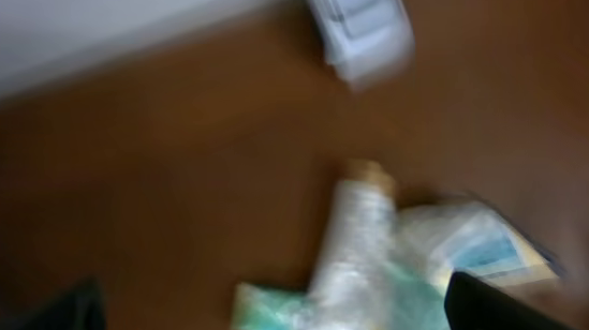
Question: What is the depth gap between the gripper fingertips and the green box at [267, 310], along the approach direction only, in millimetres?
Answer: 213 millimetres

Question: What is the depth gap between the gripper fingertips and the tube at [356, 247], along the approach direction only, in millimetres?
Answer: 233 millimetres

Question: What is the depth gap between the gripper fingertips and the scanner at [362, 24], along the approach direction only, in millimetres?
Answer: 351 millimetres

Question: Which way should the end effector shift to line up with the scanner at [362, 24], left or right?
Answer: right

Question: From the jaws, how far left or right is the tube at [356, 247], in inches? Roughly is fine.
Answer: right by 3 inches

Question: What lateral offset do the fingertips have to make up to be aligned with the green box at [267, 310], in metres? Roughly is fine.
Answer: left by 0.01 metres

